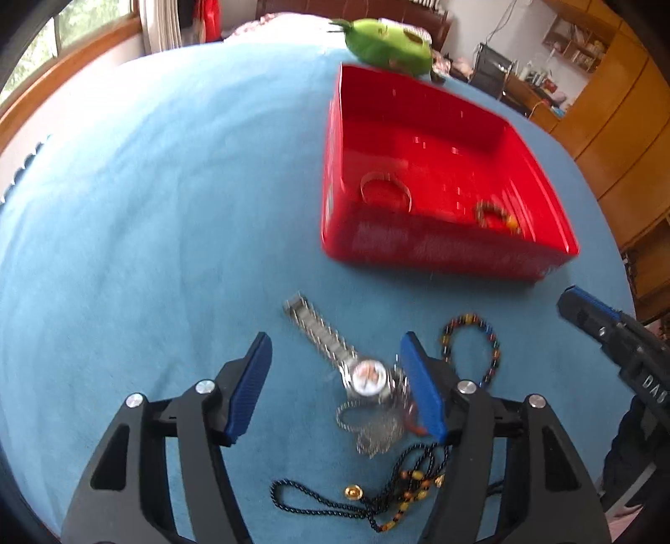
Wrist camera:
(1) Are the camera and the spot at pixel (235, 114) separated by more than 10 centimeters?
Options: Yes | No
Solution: Yes
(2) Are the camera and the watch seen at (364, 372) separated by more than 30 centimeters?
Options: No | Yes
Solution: No
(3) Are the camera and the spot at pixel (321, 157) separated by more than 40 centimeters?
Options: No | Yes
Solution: No
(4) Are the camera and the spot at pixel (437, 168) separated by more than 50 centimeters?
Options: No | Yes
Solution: No
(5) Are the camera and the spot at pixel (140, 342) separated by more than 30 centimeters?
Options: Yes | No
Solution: No
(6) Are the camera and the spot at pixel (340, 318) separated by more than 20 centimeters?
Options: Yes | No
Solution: No
